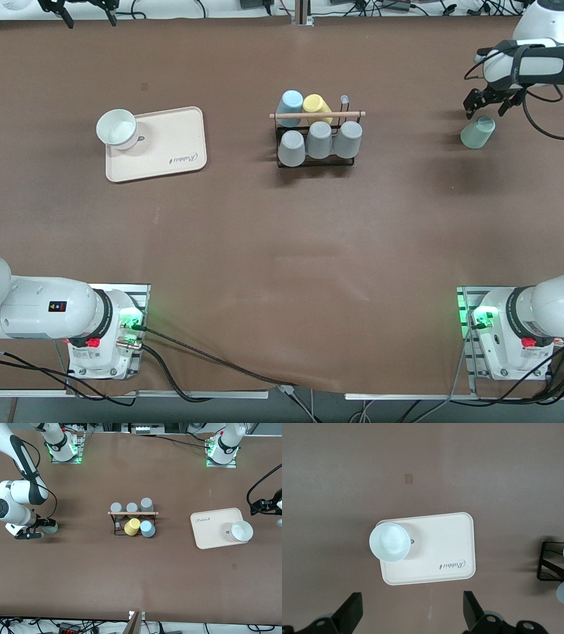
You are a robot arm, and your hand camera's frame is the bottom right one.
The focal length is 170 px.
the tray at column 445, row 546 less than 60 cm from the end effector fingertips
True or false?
true
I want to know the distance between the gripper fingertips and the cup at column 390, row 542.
roughly 37.9 cm
